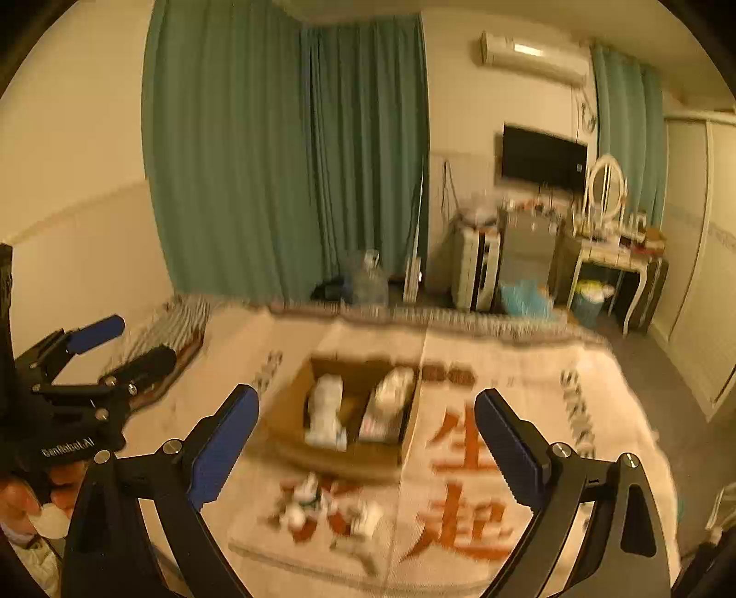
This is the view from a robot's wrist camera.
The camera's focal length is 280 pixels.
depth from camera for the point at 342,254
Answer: 2.43 m.
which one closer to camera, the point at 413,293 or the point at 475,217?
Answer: The point at 475,217.
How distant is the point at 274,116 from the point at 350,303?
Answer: 1.40 m.
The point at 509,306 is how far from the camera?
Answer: 1.55 m.
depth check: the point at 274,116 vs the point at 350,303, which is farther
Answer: The point at 350,303.
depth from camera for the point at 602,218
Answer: 1.57 m.
